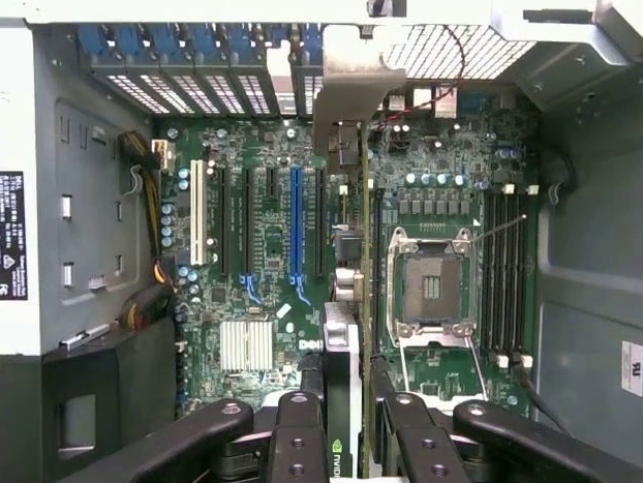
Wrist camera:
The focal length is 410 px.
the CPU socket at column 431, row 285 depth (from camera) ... 34.9 cm.
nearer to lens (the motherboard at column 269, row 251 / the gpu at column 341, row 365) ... The gpu.
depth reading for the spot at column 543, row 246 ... 34.6 cm.
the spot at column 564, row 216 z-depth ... 31.9 cm.
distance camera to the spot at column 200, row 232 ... 33.2 cm.
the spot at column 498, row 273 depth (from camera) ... 34.6 cm.
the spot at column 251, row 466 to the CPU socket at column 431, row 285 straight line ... 27.8 cm.
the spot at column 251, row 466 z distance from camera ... 9.4 cm.
